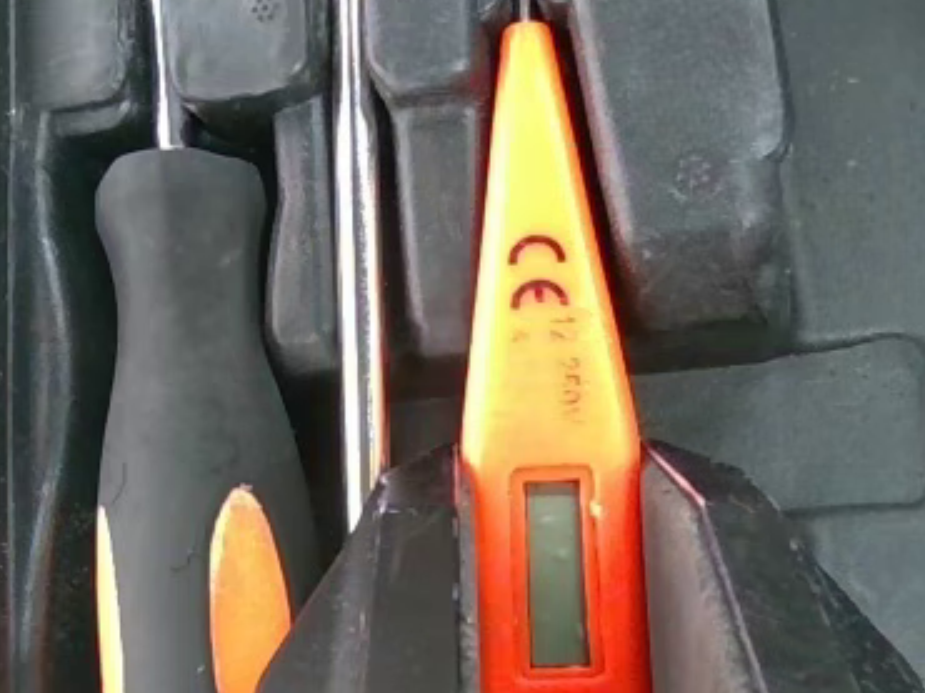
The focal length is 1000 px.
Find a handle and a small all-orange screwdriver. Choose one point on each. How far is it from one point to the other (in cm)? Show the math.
Handle: pixel (201, 429), depth ≈ 10.2 cm
Small all-orange screwdriver: pixel (551, 449), depth ≈ 9.2 cm
Difference across the image ≈ 3.5 cm
Depth difference = 10.2 − 9.2 = 1.0 cm
Straight-line distance = √(difference across the image² + depth difference²) = √(3.5² + 1.0²) = 3.6 cm
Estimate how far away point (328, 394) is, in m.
0.108
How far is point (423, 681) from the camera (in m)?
0.066
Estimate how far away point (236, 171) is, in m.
0.108
